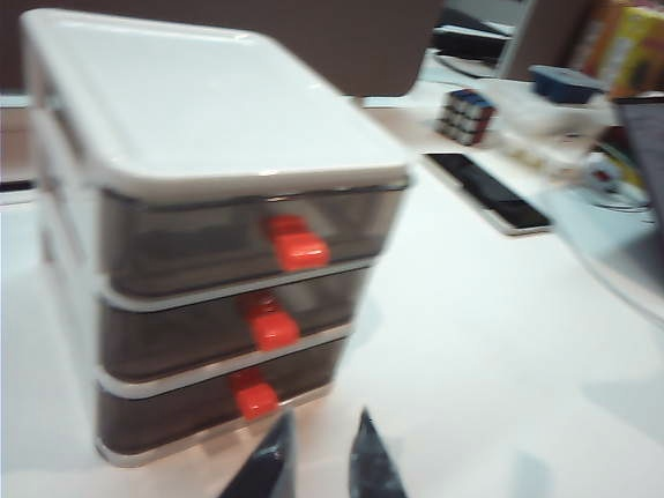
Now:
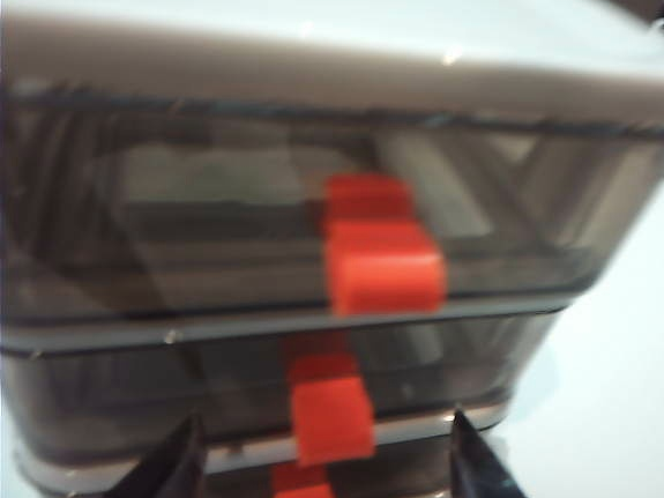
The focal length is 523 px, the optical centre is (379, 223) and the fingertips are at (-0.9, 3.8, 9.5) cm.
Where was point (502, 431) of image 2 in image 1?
[353, 344]
